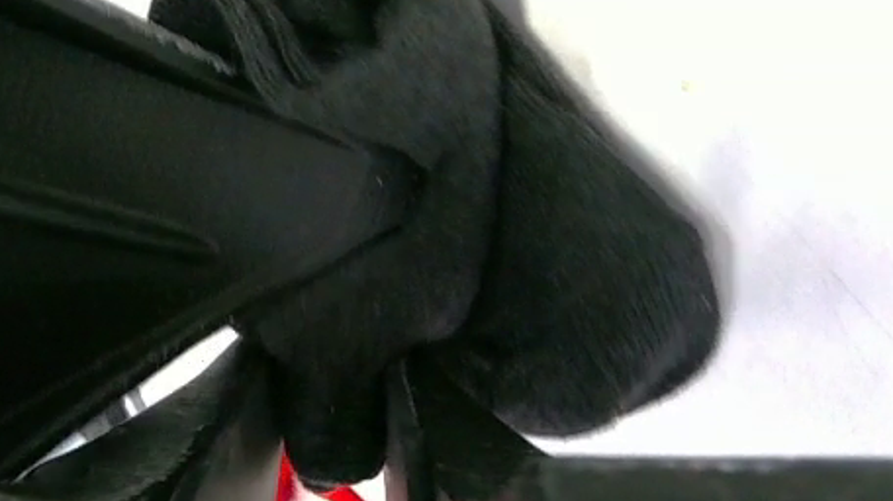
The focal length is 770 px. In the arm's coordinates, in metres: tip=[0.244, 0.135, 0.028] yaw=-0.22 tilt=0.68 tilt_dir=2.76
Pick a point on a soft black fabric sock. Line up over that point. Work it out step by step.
Soft black fabric sock: pixel (543, 271)
Where the gripper would land: (391, 273)
Gap right in the picture ≈ 0.036 m
Gap up in the picture ≈ 0.034 m
Picture right, in the arm's axes = (cos(yaw), sin(yaw)) = (cos(-0.22), sin(-0.22)) = (0.976, -0.218)
Picture up, in the arm's axes = (-sin(yaw), cos(yaw)) = (0.218, 0.976)
Move = gap right × picture right + gap up × picture up = 0.036 × (0.976, -0.218) + 0.034 × (0.218, 0.976) = (0.043, 0.025) m
New position = tip + move = (0.244, 0.135) + (0.043, 0.025) = (0.287, 0.160) m
Length of the move = √(0.043² + 0.025²) = 0.050 m
Already lined up (within 0.02 m)? 0.050 ≥ 0.02, so no
